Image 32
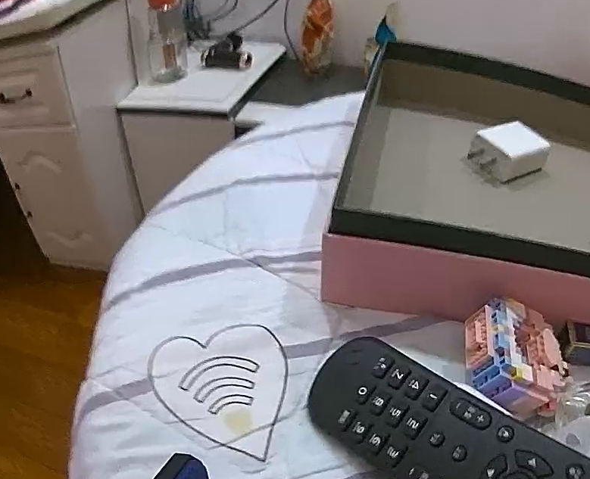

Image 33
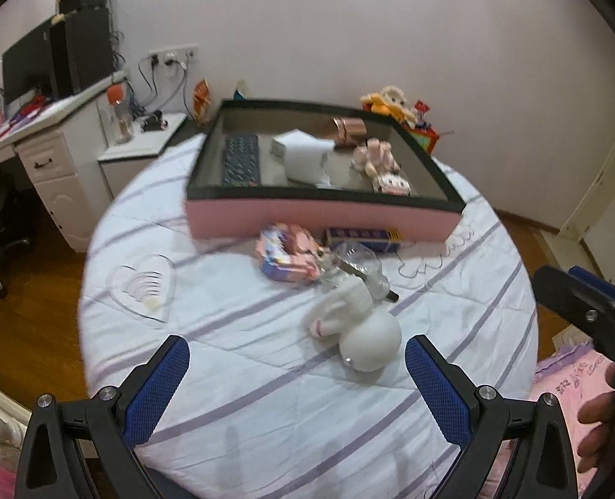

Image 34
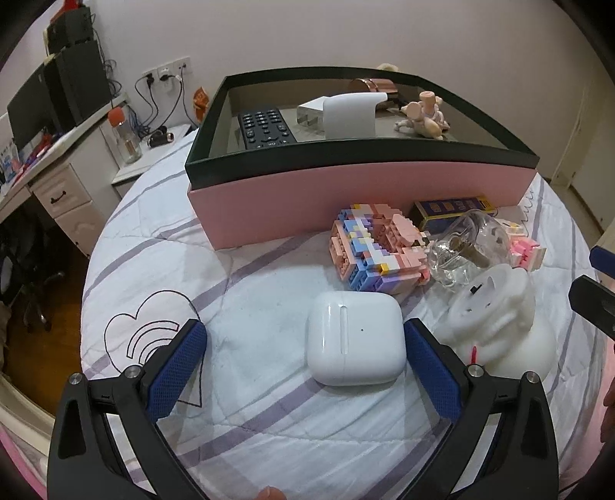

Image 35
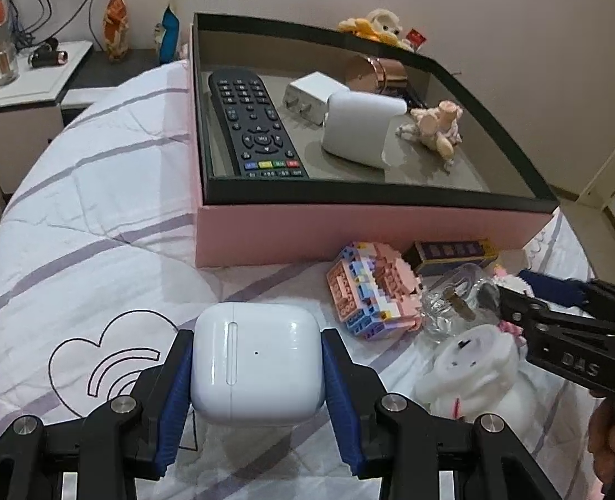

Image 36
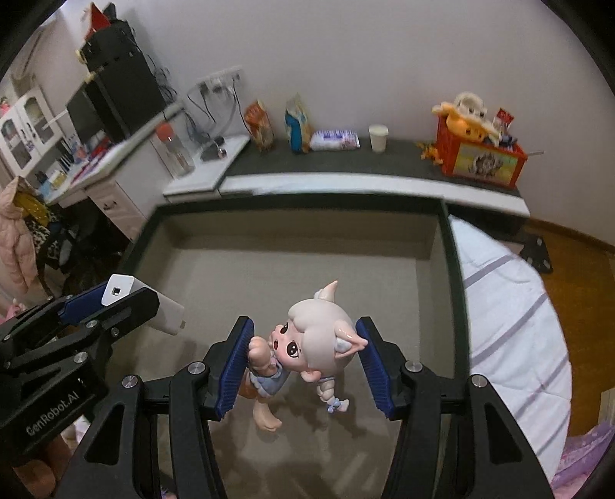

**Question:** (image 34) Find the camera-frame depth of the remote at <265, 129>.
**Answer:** In camera coordinates, the remote at <265, 129> has a depth of 19.4 cm.

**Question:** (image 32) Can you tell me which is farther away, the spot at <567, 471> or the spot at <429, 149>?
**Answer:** In terms of distance to the camera, between the spot at <567, 471> and the spot at <429, 149> the larger belongs to the spot at <429, 149>.

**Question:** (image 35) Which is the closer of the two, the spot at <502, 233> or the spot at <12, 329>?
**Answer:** Of the spot at <502, 233> and the spot at <12, 329>, the lower depth value goes to the spot at <12, 329>.

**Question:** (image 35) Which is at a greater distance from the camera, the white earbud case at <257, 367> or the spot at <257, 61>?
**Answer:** Comparing the white earbud case at <257, 367> with the spot at <257, 61>, the object at greater depth is the spot at <257, 61>.

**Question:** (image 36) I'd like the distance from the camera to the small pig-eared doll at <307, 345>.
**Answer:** The distance from the camera to the small pig-eared doll at <307, 345> is 9.9 cm.

